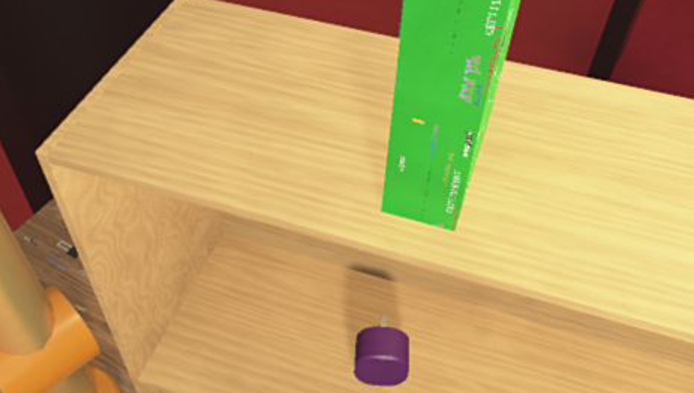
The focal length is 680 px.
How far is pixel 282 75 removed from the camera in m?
0.398

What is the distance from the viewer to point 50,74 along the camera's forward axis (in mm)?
1375

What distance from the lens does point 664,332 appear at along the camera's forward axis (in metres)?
0.293

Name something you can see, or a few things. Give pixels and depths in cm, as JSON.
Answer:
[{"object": "plug", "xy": [381, 356], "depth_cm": 49.5}]

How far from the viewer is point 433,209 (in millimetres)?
314

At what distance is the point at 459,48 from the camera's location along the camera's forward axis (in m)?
0.252

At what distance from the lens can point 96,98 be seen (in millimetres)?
379
